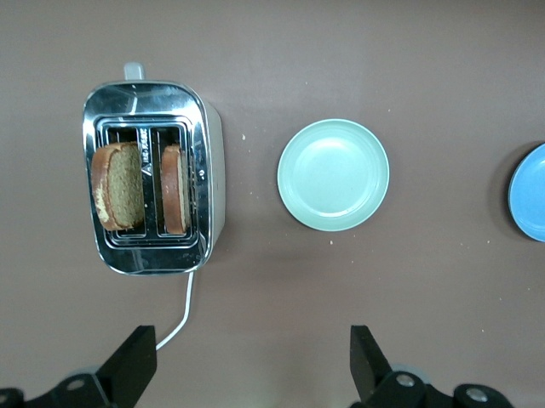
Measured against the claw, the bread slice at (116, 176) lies left.
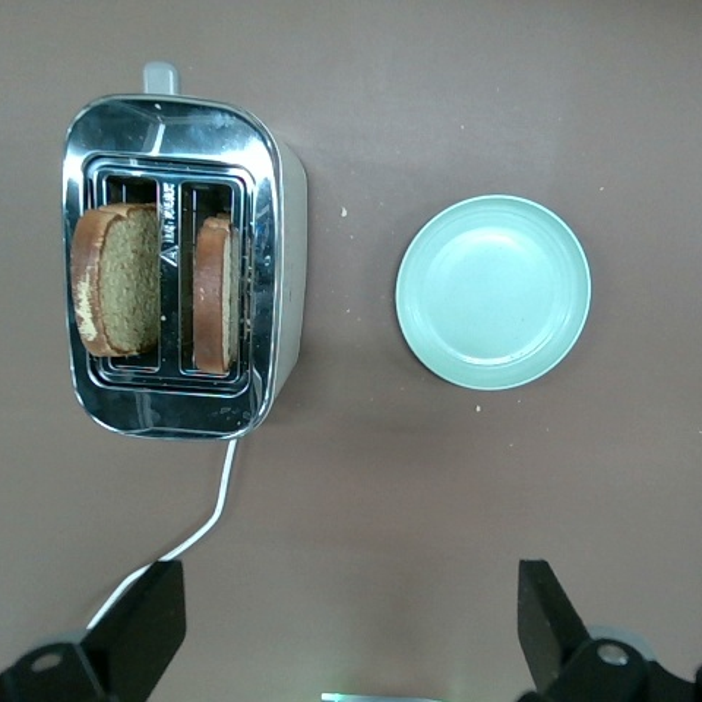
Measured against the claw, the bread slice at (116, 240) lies left.
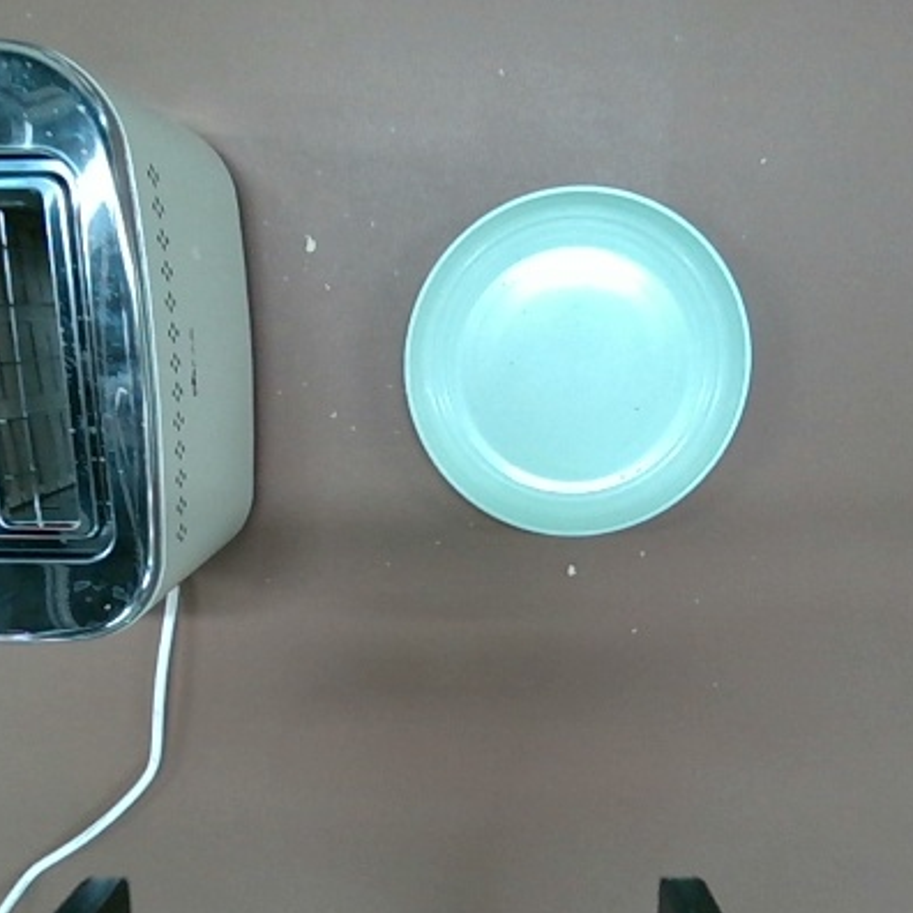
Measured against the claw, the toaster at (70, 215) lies left.
